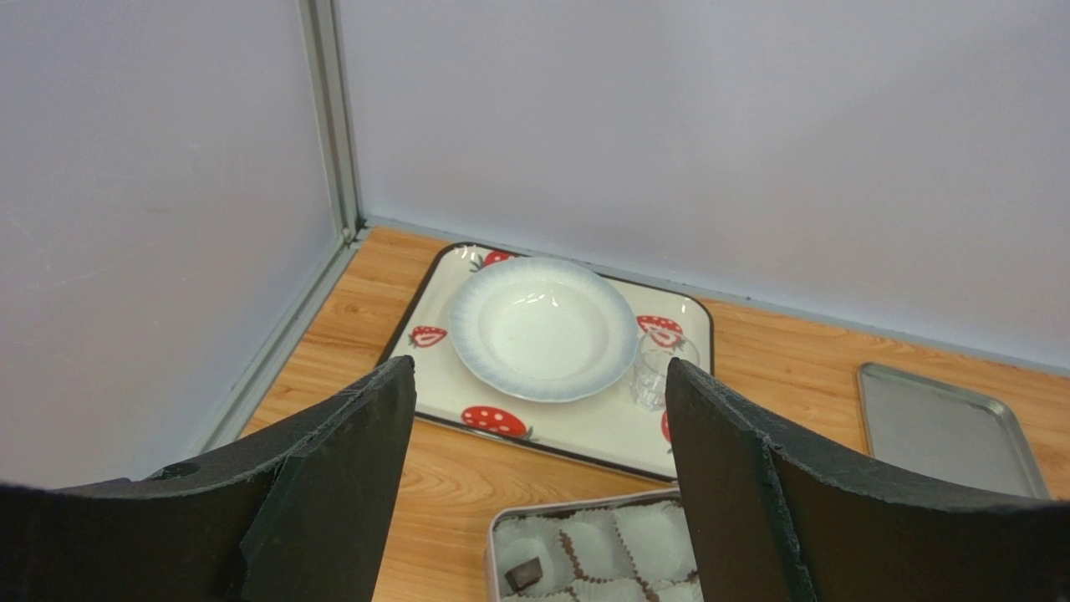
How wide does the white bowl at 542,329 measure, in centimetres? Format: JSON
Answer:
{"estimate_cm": 21.0}
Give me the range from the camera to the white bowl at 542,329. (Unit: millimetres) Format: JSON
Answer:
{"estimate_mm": 624}
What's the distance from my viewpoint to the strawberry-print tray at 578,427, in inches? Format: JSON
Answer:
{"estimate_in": 21.9}
